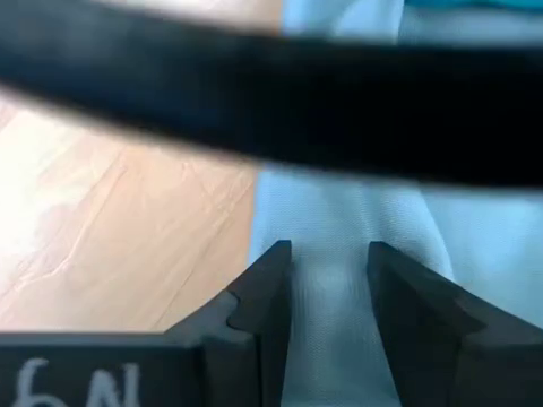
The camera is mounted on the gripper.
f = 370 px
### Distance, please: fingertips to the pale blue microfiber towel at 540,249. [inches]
2.8

